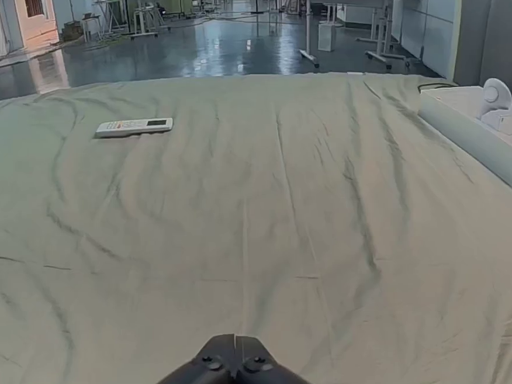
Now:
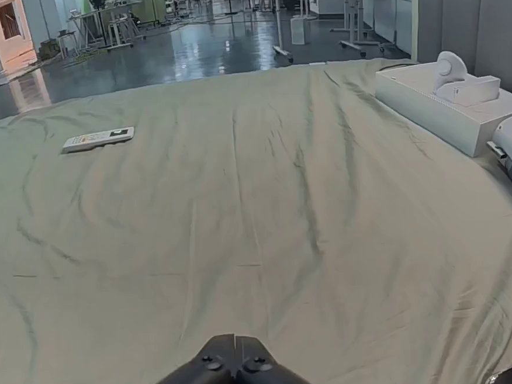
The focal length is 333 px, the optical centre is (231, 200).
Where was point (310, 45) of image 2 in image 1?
[335, 52]
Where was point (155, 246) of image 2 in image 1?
[205, 249]
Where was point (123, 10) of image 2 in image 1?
out of view
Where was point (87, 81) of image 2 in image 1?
[108, 66]
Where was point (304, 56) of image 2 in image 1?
[331, 63]
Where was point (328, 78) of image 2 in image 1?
[368, 89]
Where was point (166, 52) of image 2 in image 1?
[188, 45]
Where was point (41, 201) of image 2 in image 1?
[74, 187]
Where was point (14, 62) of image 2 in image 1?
[36, 41]
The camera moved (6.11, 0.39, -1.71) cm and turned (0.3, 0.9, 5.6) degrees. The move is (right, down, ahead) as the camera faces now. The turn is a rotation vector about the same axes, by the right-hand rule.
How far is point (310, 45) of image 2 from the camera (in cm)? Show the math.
In image 1: (335, 52)
Lens distortion: too large to triangulate
Depth ≈ 345.9 cm
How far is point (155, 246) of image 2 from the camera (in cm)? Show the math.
In image 1: (205, 249)
Lens distortion: small
Without the rotation = (205, 249) rotated by (-0.3, -0.9, -5.6) degrees = (205, 253)
Parallax in x = 205 - 155 = 50 px
Pixels from centre = 205 - 231 = -26 px
Depth = (focal length × move right - pixels from centre × move ahead) / parallax = (333 × 6.11 - (-26) × (-1.71)) / 50 = (2034.63 - 44.46) / 50 = 1990.17 / 50 = 39.8 cm
